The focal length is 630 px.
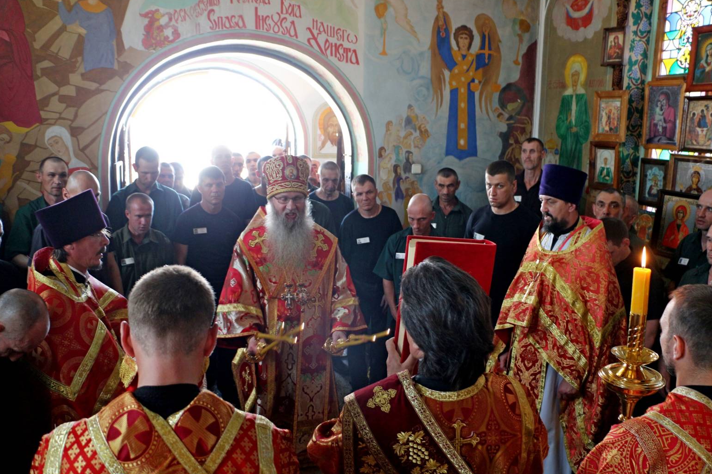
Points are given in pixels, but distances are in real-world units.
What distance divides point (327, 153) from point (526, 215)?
32.7ft

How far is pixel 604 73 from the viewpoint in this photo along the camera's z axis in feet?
24.7

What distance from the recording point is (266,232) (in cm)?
391

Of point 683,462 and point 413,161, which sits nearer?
point 683,462

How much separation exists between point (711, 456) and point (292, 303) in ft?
7.96

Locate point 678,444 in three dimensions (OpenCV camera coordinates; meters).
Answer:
(0.95, 0.61, 1.87)

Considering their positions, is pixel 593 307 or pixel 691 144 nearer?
pixel 593 307

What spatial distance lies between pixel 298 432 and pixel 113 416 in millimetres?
2421

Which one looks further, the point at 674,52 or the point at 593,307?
the point at 674,52

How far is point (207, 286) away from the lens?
1755 mm

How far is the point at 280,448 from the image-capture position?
66.4 inches

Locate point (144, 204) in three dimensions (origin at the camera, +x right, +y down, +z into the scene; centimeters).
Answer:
(-163, -25, 487)

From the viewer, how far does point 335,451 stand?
77.0 inches

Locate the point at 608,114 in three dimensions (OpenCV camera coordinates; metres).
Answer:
(2.91, -1.42, 7.31)

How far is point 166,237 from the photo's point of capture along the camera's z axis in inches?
204

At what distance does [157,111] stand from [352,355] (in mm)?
14157

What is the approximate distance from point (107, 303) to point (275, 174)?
1.32 m

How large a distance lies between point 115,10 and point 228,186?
6.73 feet

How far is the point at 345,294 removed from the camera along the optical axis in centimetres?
394

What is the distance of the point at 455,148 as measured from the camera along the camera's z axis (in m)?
8.36

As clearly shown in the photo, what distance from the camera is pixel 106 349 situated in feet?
9.06

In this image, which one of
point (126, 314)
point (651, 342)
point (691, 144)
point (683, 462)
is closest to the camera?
point (683, 462)

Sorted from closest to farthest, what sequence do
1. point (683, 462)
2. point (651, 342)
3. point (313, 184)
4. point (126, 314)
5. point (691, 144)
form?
point (683, 462) < point (126, 314) < point (651, 342) < point (691, 144) < point (313, 184)
